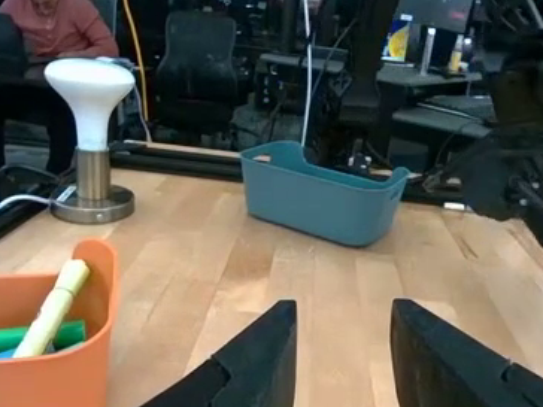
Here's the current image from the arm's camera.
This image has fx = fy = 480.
<question>Checking: how far is point (370, 114) from my camera right now?
A. 21.5 centimetres
B. 71.8 centimetres
C. 39.3 centimetres</question>
<answer>B</answer>
<question>Can you tell me whether point (158, 185) or point (513, 258) is closer to the camera?
A. point (158, 185)
B. point (513, 258)</question>
<answer>B</answer>
<question>Can you tell if point (451, 209) is closer to the camera than point (355, 315)?
A. No
B. Yes</question>
<answer>A</answer>
